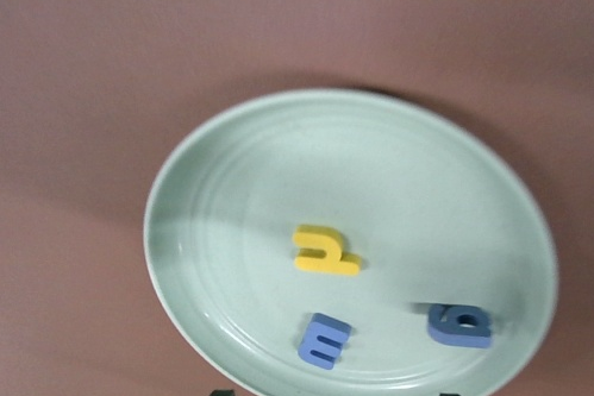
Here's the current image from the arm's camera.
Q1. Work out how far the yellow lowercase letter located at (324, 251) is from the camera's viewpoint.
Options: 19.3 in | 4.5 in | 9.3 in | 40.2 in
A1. 9.3 in

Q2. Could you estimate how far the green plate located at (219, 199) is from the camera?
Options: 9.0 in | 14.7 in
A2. 9.0 in

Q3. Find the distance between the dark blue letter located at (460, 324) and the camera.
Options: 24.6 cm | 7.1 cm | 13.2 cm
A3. 24.6 cm

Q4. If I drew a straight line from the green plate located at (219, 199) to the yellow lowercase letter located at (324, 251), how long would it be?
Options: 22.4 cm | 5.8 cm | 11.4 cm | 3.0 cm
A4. 5.8 cm

